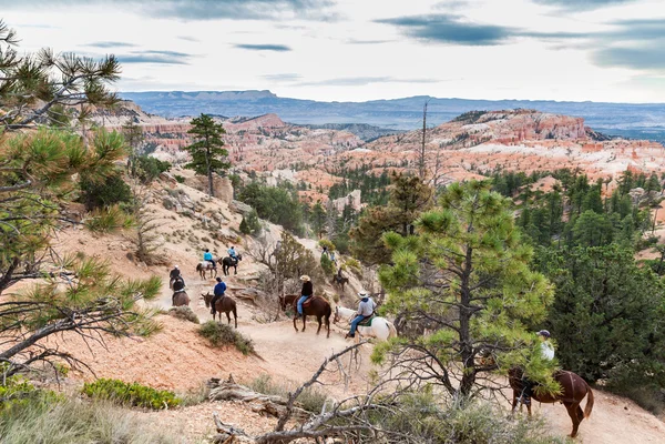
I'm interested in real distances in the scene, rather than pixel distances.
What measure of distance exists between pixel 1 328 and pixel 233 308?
10040 millimetres

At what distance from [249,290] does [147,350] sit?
1112cm

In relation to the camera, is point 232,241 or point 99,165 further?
point 232,241

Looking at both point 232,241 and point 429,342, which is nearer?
point 429,342

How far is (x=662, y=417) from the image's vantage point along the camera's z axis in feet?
39.7

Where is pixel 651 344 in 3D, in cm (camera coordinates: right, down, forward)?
(989, 380, 1287)

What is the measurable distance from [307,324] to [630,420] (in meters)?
10.4

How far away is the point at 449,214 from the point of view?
7633mm

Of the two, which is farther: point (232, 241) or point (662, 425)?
point (232, 241)

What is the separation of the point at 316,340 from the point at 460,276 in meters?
7.78

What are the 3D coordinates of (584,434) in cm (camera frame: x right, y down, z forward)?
(592, 498, 973)

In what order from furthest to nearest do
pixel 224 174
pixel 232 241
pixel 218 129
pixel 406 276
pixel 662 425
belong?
pixel 224 174
pixel 218 129
pixel 232 241
pixel 662 425
pixel 406 276

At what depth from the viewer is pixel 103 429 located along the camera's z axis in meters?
4.30

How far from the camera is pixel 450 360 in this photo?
25.6 ft

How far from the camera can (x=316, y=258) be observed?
94.6 feet

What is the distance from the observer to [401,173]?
19016 mm

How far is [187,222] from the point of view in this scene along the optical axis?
2955cm

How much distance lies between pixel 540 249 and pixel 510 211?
413 inches

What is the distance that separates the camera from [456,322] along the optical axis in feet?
36.1

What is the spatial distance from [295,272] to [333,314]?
3702 millimetres

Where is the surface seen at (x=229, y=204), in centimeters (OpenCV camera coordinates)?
(-942, -158, 3809)

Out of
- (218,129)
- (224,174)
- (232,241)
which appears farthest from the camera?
(224,174)

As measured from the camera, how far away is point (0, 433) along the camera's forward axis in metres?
3.79
